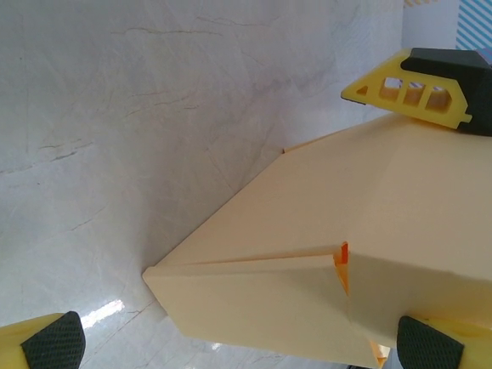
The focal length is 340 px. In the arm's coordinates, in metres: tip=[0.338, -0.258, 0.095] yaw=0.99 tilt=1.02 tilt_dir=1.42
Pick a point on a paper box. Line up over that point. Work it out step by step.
Paper box: pixel (418, 195)
Going straight down, the gripper lands at: (85, 283)
Gap right in the picture ~ 0.057 m
Gap up in the picture ~ 0.036 m
Picture right, in the arm's axes = (cos(yaw), sin(yaw)) = (cos(0.99), sin(0.99)) = (0.549, 0.836)
Picture up, in the arm's axes = (-sin(yaw), cos(yaw)) = (-0.836, 0.549)
Move = gap right * picture right + gap up * picture up = 0.057 * (0.549, 0.836) + 0.036 * (-0.836, 0.549) = (0.001, 0.067) m
Goal = tip + move = (0.338, -0.258) + (0.001, 0.067) = (0.339, -0.191) m
Distance to move = sqrt(0.001**2 + 0.067**2) = 0.067 m
Lined up to begin with (within 0.02 m)? 0.067 >= 0.02, so no
